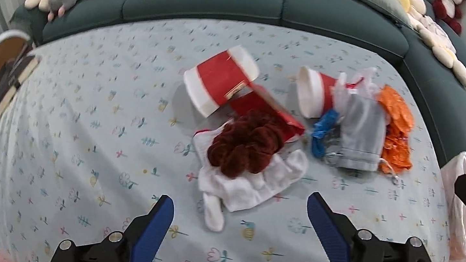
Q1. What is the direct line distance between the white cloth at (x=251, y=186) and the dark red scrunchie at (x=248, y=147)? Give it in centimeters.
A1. Approximately 3.9 cm.

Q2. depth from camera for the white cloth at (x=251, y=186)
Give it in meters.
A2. Approximately 0.193 m.

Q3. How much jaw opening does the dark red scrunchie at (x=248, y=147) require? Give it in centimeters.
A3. Approximately 8.8 cm.

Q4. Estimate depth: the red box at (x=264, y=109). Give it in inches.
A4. Approximately 9.0 in.

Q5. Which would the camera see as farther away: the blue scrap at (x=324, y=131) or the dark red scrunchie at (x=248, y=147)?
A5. The blue scrap.

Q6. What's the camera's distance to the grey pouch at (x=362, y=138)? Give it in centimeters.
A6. Approximately 21.6 cm.

